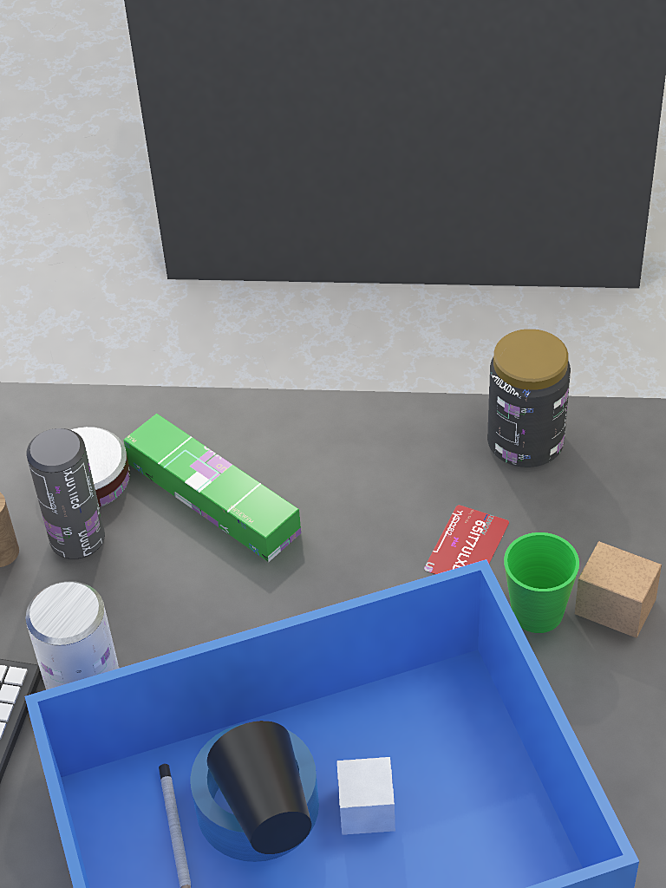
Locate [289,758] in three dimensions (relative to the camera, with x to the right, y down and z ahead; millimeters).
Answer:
(-35, 249, 1358)

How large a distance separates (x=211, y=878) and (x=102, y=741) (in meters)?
0.15

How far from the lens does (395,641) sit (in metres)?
1.48

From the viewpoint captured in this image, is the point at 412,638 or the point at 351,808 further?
the point at 412,638

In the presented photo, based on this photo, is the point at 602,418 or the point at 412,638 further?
the point at 602,418

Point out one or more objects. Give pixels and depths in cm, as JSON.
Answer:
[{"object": "box", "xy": [213, 487], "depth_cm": 162.9}, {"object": "block", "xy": [366, 795], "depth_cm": 139.0}]

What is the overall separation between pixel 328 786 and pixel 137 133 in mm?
2276

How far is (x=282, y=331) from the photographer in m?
3.09

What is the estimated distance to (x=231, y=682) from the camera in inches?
56.92

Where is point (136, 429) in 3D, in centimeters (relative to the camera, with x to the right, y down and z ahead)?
(-19.3, -1.4, 168.3)

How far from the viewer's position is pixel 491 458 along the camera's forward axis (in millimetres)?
1688

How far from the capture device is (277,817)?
1314mm

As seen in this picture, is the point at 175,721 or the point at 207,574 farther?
the point at 207,574

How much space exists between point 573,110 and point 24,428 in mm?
1409

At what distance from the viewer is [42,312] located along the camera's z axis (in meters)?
3.15

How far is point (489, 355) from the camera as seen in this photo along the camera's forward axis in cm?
302.5

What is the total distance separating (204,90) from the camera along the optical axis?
2.86m

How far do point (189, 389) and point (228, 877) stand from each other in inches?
21.93
